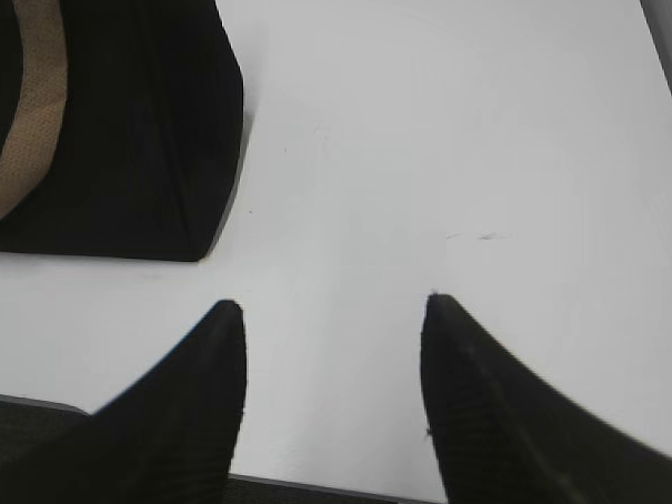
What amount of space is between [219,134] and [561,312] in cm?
26.0

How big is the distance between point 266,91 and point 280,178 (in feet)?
0.30

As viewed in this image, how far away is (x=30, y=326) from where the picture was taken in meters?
0.35

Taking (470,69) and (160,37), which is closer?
(160,37)

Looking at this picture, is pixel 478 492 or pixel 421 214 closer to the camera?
pixel 478 492

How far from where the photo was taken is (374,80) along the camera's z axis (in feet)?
1.54

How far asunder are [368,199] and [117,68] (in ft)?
0.65

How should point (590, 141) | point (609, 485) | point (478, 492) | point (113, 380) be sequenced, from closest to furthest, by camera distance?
point (609, 485) < point (478, 492) < point (113, 380) < point (590, 141)

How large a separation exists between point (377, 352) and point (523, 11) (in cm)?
37.7

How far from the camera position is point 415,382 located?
1.131ft

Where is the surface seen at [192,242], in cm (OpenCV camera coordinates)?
(-9.3, -0.6, 35.6)

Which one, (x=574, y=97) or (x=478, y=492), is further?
(x=574, y=97)

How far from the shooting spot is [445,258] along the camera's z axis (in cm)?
38.8

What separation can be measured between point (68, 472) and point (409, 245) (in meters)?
0.34

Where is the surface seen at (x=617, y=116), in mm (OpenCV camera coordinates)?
(239, -116, 460)

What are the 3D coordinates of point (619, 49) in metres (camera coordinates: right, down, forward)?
(0.264, -0.189, 0.501)

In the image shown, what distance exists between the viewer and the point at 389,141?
43.8cm

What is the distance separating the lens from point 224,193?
0.39m

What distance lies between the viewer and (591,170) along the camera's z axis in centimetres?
43.1

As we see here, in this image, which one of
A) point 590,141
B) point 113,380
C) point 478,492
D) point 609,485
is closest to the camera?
point 609,485

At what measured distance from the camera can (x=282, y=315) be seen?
363 mm

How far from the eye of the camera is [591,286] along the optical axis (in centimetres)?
38.1

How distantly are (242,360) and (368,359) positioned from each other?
24.4cm
